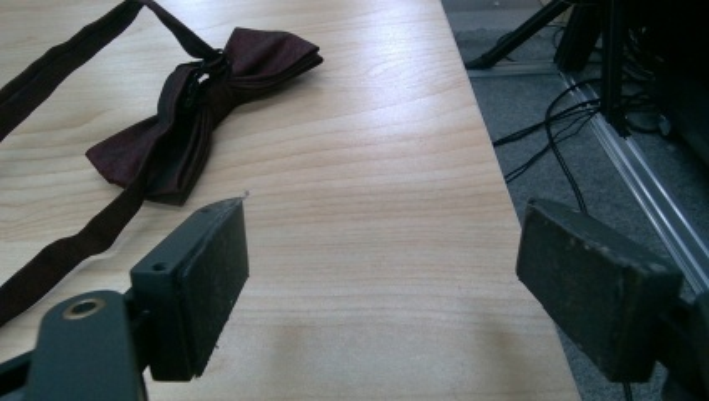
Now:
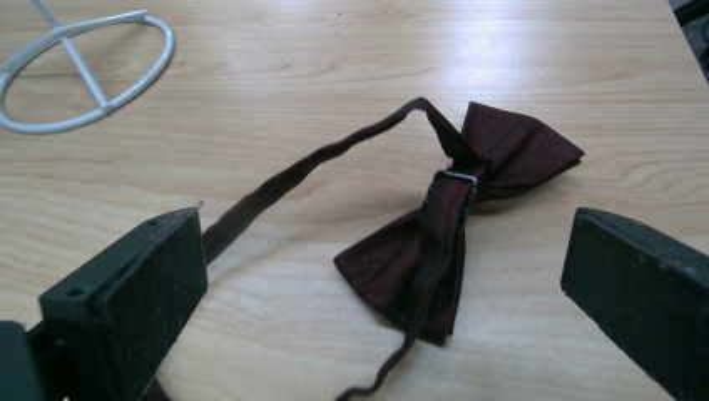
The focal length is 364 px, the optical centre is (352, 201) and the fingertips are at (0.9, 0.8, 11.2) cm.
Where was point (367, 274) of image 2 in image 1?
[115, 163]
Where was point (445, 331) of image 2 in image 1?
[182, 195]
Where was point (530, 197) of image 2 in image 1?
[287, 95]
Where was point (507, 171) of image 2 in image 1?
[258, 71]
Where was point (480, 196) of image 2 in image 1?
[231, 92]
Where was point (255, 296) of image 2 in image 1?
[8, 205]
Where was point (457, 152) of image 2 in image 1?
[201, 54]
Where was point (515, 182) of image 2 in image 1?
[260, 76]
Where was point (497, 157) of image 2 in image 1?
[247, 60]
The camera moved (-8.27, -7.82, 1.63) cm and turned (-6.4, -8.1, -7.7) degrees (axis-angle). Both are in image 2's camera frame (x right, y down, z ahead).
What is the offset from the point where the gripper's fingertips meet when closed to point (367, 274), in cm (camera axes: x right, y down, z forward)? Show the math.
Same point in image 1: (115, 163)
Lens distortion: small
With the camera's turn undone = (115, 163) rotated by (6.4, 8.1, 7.7) degrees = (187, 99)
Disparity in x = 187 - 367 = -180 px
Pixels from centre = 187 - 352 = -165 px
Depth = (focal length * move right - pixels from centre * move ahead) / disparity = (364 * (-8.27) - (-165) * 1.63) / (-180) = (-3010.28 - (-268.95)) / (-180) = -2741.33 / (-180) = 15.2 cm
Right of the camera = (x - centre x) * depth / focal length = (367 - 352) * 15.2 / 364 = 0.6 cm
Down from the camera = (y - centre y) * depth / focal length = (274 - 201) * 15.2 / 364 = 3.0 cm
From the fingertips = (right, down, depth) - fingertips = (0.6, 3.0, 15.2) - (0.9, 0.8, 11.2) = (-0.3, 2.2, 4.0) cm
Is that point where the fingertips would close? no
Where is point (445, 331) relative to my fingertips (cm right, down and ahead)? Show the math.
Same point in image 1: (182, 195)
Lens distortion: small
With the camera's turn undone = (182, 195) rotated by (6.4, 8.1, 7.7) degrees = (244, 137)
Disparity in x = 244 - 445 = -201 px
Pixels from centre = 244 - 352 = -108 px
Depth = (focal length * move right - pixels from centre * move ahead) / disparity = (364 * (-8.27) - (-108) * 1.63) / (-201) = (-3010.28 - (-176.04)) / (-201) = -2834.24 / (-201) = 14.1 cm
Right of the camera = (x - centre x) * depth / focal length = (445 - 352) * 14.1 / 364 = 3.6 cm
Down from the camera = (y - centre y) * depth / focal length = (331 - 201) * 14.1 / 364 = 5.0 cm
From the fingertips = (right, down, depth) - fingertips = (3.6, 5.0, 14.1) - (0.9, 0.8, 11.2) = (2.7, 4.2, 2.9) cm
Is that point where the fingertips would close? no
